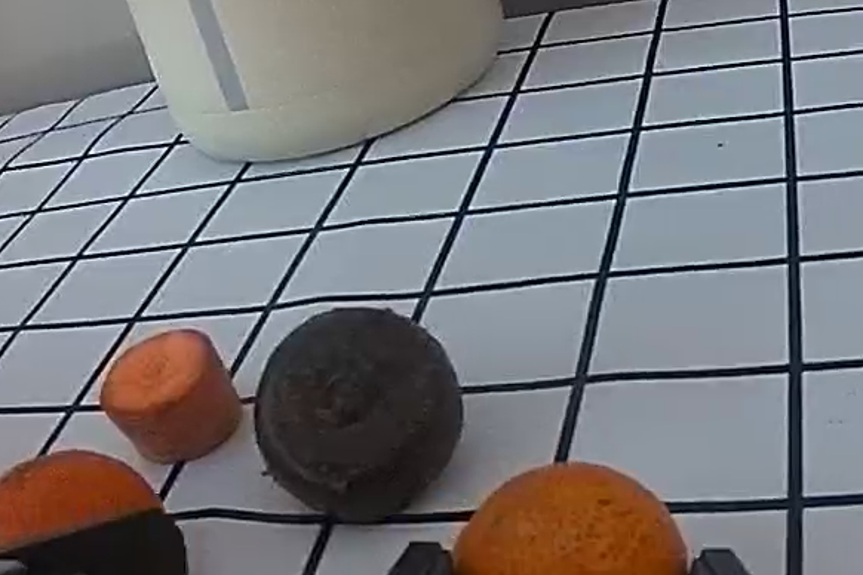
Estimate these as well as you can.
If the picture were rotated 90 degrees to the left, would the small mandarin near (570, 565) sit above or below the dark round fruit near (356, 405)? Above
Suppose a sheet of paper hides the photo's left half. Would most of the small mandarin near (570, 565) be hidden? No
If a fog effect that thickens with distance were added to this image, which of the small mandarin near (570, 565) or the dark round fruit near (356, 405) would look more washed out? The dark round fruit
